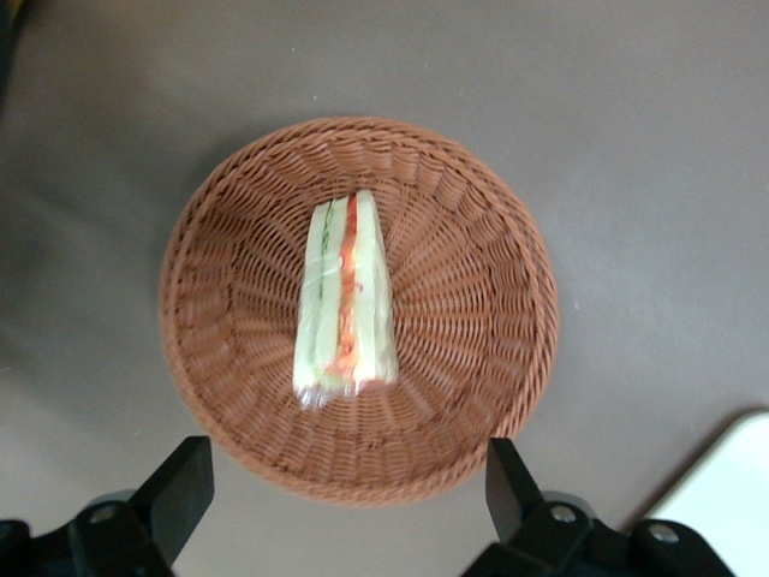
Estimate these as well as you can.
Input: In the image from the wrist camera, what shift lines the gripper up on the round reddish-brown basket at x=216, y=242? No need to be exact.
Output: 5 in left and 2 in up to line up with the round reddish-brown basket.
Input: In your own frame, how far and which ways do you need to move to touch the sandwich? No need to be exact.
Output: 0 in left, 1 in up and 5 in forward, relative to the hand.
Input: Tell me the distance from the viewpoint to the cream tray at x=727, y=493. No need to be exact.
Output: That's 16 in.
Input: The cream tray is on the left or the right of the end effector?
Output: For the cream tray, it's right.
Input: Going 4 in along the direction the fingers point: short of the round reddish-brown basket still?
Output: yes
